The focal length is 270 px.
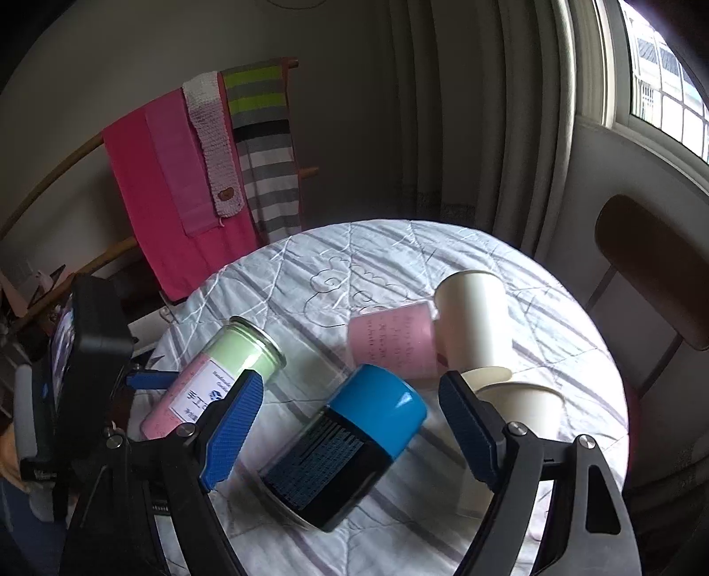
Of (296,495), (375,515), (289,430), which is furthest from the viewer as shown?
(289,430)

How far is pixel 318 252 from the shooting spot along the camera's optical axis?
382 millimetres

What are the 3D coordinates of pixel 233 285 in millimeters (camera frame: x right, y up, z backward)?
(-159, 25, -351)

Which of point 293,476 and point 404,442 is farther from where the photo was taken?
point 404,442

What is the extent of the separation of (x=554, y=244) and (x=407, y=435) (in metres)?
0.792

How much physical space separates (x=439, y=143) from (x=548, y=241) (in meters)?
0.551

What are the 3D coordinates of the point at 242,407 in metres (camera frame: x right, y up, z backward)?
(-0.042, -0.041, -0.097)

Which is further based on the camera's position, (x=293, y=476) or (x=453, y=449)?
(x=453, y=449)

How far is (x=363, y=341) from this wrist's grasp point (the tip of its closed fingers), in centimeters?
7.7

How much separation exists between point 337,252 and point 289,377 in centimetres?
19.7

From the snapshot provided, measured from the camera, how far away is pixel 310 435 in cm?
14.8

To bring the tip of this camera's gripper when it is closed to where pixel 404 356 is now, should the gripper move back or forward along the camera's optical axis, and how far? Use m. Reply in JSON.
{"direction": "forward", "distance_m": 0.069}

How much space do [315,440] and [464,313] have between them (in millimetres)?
144

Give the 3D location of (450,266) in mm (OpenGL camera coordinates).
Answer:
(128, 46, -326)

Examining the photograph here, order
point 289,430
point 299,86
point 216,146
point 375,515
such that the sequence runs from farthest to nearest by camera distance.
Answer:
point 299,86, point 216,146, point 289,430, point 375,515

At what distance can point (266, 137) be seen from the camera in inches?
31.51

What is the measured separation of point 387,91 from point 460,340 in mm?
1281

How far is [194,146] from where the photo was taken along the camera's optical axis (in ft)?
2.353

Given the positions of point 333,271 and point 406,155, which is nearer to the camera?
point 333,271

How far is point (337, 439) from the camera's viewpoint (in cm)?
14.3

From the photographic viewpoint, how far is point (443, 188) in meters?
0.960

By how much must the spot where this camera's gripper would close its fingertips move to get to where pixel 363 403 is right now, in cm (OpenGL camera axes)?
(0.7, -2.4, -2.8)

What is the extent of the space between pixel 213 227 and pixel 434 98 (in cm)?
95.6

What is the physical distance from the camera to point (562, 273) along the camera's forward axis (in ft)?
2.081

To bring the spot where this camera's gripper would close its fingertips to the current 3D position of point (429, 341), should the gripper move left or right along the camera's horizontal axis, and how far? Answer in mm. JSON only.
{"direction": "right", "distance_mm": 58}

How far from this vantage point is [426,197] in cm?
106.5

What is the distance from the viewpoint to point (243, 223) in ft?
3.106
